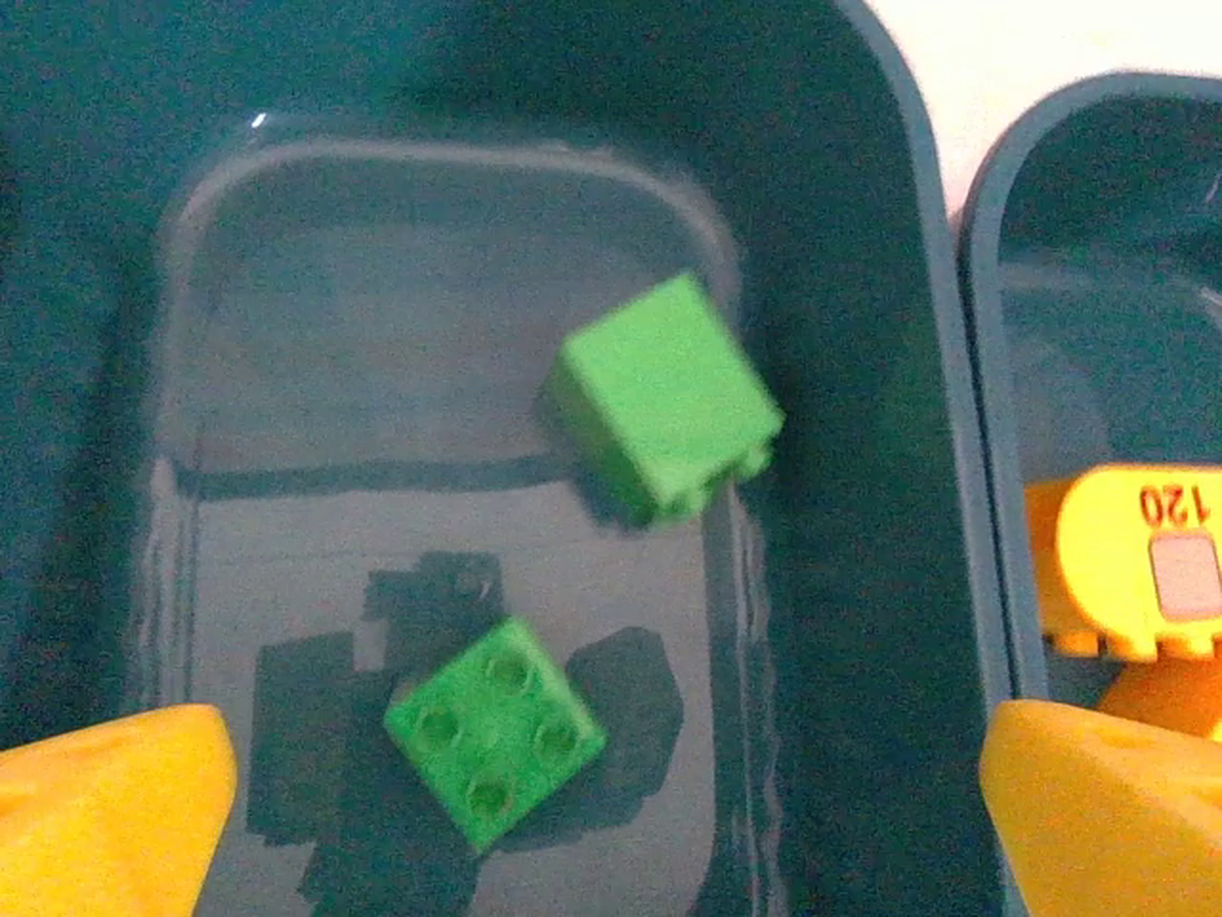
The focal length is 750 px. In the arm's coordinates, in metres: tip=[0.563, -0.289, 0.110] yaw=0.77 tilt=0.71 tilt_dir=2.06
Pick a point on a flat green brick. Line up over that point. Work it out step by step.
Flat green brick: at (493, 730)
Spot straight below the gripper: (537, 703)
Error right in the picture ~ -0.008 m
Error up in the picture ~ -0.004 m
Picture right, in the arm's axes = (cos(yaw), sin(yaw)) = (cos(0.77), sin(0.77)) = (0.718, 0.696)
Picture up, in the arm's axes = (-sin(yaw), cos(yaw)) = (-0.696, 0.718)
Move = error right * picture right + error up * picture up = -0.008 * (0.718, 0.696) + (-0.004) * (-0.696, 0.718) = (-0.003, -0.008) m
Target = tip + move = (0.563, -0.289) + (-0.003, -0.008) = (0.560, -0.297) m
Distance to move = sqrt((-0.003)**2 + (-0.008)**2) = 0.009 m
Lined up before moving (within 0.02 m)? 0.009 < 0.02, so yes
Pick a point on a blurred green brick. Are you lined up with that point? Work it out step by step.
Blurred green brick: at (663, 396)
Spot straight below the gripper: (537, 703)
Error right in the picture ~ 0.022 m
Error up in the picture ~ 0.059 m
Picture right, in the arm's axes = (cos(yaw), sin(yaw)) = (cos(0.77), sin(0.77)) = (0.718, 0.696)
Picture up, in the arm's axes = (-sin(yaw), cos(yaw)) = (-0.696, 0.718)
Move = error right * picture right + error up * picture up = 0.022 * (0.718, 0.696) + 0.059 * (-0.696, 0.718) = (-0.025, 0.058) m
Target = tip + move = (0.563, -0.289) + (-0.025, 0.058) = (0.538, -0.231) m
Distance to move = sqrt((-0.025)**2 + 0.058**2) = 0.063 m
Lined up (within 0.02 m)? 0.063 >= 0.02, so no
